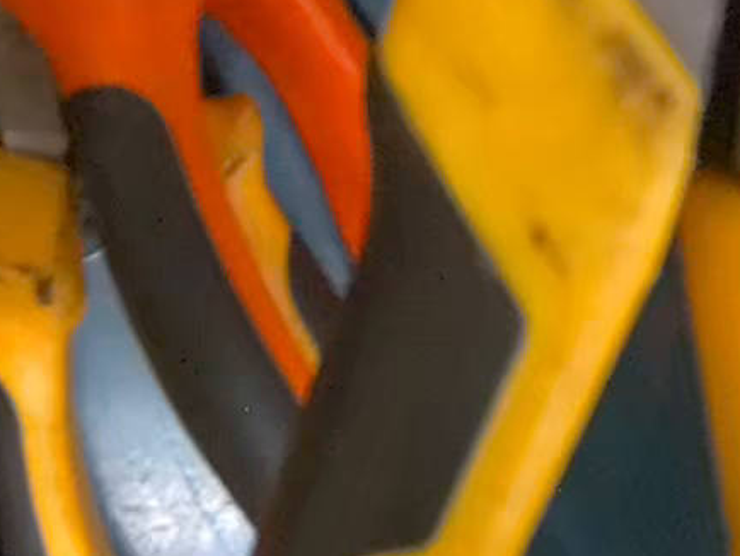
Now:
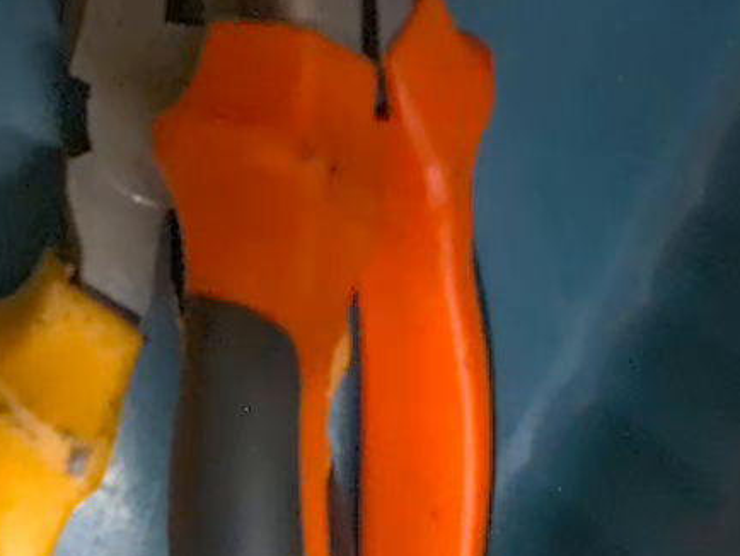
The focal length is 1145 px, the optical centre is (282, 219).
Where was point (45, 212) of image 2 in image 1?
out of view
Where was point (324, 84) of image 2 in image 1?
out of view
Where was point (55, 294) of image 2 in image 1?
out of view
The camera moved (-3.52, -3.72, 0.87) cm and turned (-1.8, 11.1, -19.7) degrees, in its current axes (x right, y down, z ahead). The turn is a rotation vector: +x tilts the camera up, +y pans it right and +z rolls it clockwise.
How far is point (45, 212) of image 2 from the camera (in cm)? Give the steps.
Match in image 1: out of view, so can't triangulate
Depth ~ 14.1 cm
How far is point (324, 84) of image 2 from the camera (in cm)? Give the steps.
Match in image 1: out of view, so can't triangulate
Depth ~ 11.5 cm
